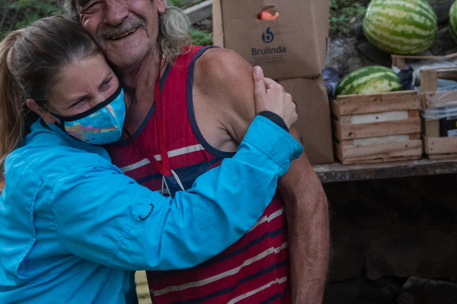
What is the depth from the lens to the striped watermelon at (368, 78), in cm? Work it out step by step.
Edges: (336, 88), (401, 82)
Actual size parallel to the image plane ≈ 36.3 cm
Size in pixels = √((401 - 336)² + (88 - 82)²) = 65 px
Focal length ≈ 600 px
Depth = focal length × actual size / size in pixels = 600 × 36.3 / 65 = 335.1 cm
